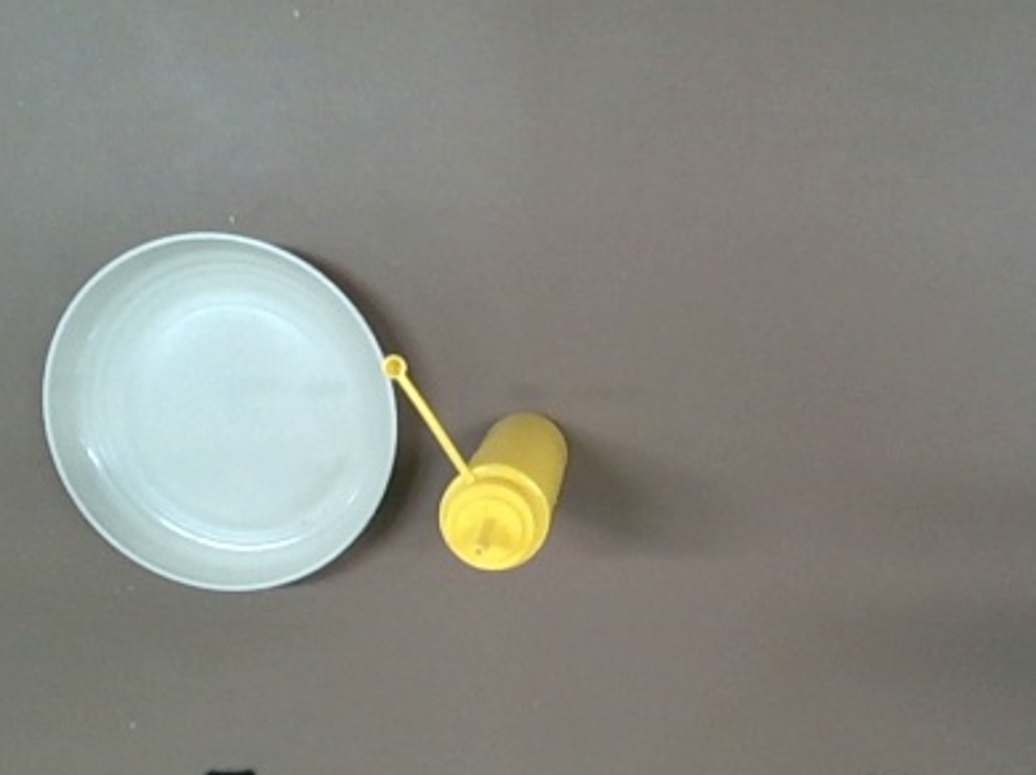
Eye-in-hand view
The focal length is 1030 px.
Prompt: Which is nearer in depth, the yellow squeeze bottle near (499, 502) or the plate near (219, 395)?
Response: It's the yellow squeeze bottle.

